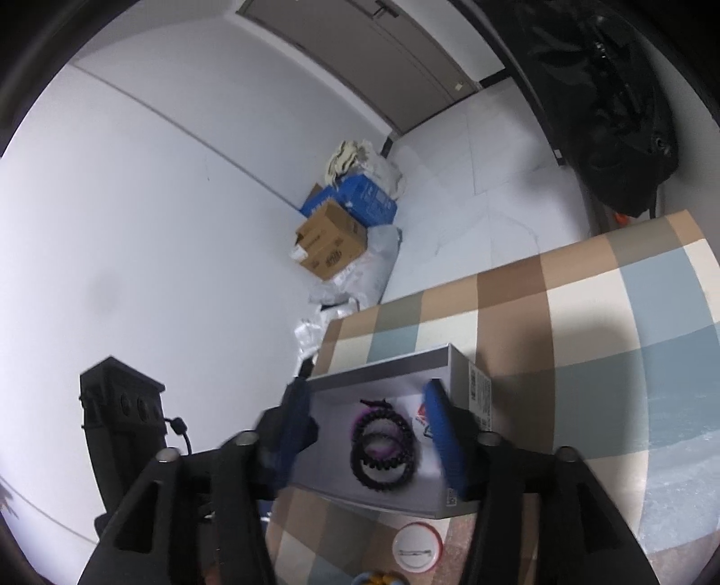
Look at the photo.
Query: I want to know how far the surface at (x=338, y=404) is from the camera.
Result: 28.2 centimetres
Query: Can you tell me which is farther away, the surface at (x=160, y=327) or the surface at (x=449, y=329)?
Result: The surface at (x=160, y=327)
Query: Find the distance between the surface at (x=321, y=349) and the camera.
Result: 37.2 centimetres
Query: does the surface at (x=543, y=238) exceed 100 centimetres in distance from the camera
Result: Nope
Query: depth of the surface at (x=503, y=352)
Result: 18.7 centimetres
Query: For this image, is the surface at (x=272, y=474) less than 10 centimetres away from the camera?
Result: Yep
